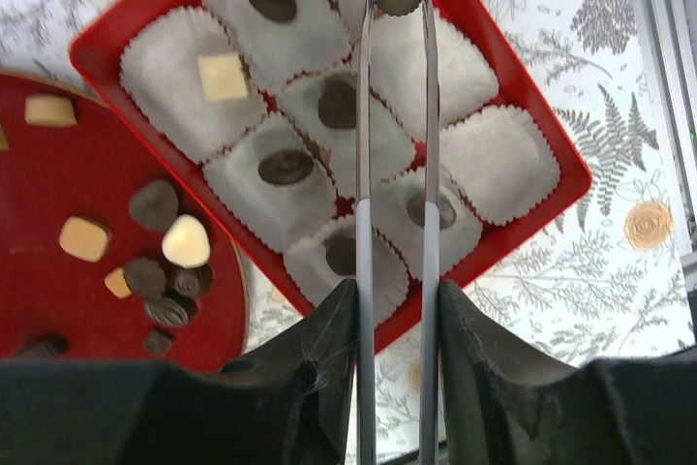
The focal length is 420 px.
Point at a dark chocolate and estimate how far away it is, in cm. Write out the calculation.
Pixel: (155, 202)
Edge pixels: (139, 223), (173, 189)
Size in pixels = √((173 − 139)² + (223 − 189)²) = 48 px
Actual size ≈ 3.3 cm
Depth = focal length × actual size ÷ size in pixels = 420 × 3.3 ÷ 48 = 28.9 cm
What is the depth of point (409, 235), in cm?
30.2
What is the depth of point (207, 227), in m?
0.294
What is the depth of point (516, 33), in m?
0.298
